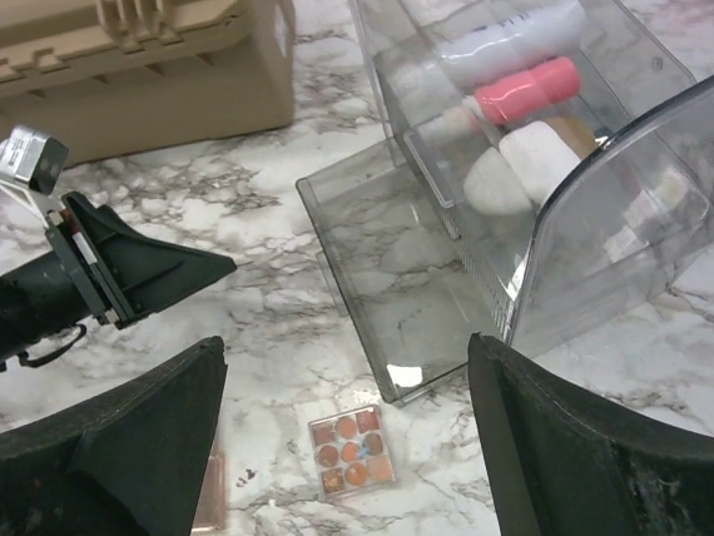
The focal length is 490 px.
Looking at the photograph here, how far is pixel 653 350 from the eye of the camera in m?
0.41

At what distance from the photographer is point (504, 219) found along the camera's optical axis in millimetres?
342

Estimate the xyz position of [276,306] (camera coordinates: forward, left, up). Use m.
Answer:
(0.511, 0.084, -0.040)

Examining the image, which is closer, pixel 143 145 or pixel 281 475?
pixel 281 475

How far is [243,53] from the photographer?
1.576 feet

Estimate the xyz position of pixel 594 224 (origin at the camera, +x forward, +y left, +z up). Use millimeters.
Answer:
(198, -97, 18)

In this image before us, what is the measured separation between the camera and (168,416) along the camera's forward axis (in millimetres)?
105

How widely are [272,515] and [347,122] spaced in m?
0.43

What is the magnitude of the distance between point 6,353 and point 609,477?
414mm

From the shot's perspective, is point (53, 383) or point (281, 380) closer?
point (281, 380)

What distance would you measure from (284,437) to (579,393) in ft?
1.32

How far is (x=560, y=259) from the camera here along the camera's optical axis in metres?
0.22

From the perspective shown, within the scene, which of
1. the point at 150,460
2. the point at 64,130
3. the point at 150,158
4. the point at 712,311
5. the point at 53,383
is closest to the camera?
the point at 150,460

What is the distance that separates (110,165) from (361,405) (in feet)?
1.50

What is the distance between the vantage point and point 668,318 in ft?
1.37

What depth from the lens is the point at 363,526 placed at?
0.41m

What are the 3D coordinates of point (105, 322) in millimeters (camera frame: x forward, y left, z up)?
(349, 178, -39)

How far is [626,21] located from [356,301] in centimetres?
31.7

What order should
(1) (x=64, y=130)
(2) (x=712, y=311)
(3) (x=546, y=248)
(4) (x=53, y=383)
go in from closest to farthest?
(3) (x=546, y=248) → (2) (x=712, y=311) → (4) (x=53, y=383) → (1) (x=64, y=130)

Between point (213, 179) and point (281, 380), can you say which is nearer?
point (281, 380)

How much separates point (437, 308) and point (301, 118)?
0.29 m

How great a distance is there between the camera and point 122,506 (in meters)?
0.09

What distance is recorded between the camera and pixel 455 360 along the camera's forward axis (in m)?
0.45
